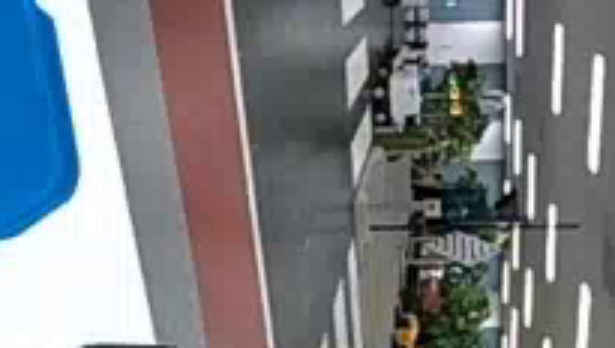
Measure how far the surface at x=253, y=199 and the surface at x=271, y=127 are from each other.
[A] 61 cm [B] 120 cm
A
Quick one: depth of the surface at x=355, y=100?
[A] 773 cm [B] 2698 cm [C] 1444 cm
A
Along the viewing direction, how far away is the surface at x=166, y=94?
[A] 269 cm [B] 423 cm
A
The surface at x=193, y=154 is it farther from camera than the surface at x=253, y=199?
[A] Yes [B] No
B
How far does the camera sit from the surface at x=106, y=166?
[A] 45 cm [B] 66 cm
B
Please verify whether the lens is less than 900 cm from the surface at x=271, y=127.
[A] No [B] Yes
B
